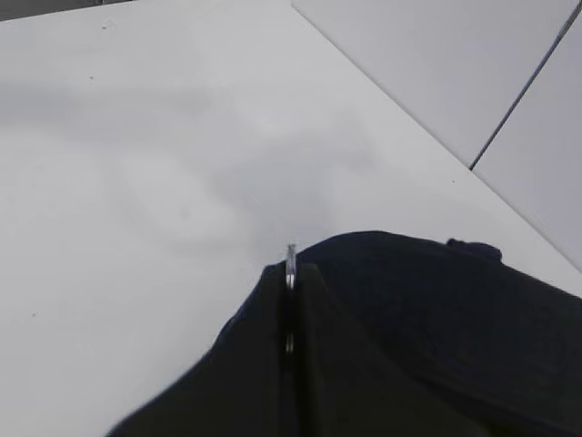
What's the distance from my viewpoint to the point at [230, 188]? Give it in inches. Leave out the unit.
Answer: 18.0
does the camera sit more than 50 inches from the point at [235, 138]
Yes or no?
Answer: no
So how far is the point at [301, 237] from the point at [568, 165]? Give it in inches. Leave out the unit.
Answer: 10.5
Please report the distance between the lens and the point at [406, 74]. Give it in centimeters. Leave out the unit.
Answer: 56.6
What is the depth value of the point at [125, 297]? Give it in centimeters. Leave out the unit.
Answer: 36.2
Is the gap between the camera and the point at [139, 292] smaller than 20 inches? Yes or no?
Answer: yes
